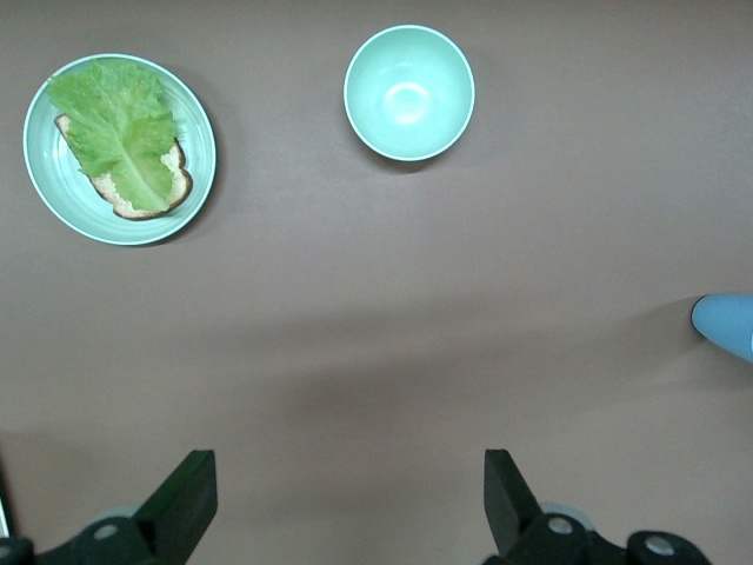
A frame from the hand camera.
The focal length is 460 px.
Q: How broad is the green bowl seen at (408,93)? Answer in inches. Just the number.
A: 5.4
